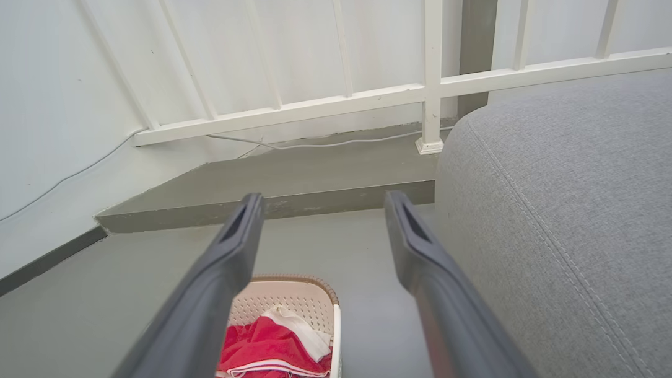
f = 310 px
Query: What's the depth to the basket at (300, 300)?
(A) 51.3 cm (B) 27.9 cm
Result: (A)
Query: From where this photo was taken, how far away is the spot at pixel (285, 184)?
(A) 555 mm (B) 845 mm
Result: (B)
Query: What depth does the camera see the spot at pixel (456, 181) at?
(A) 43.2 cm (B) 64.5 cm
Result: (A)
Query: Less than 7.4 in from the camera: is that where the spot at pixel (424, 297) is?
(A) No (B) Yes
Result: (B)
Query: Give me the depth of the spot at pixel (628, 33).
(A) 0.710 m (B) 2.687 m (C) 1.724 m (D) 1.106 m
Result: (A)
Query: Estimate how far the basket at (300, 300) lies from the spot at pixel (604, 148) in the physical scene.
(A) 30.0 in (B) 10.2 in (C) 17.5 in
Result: (C)
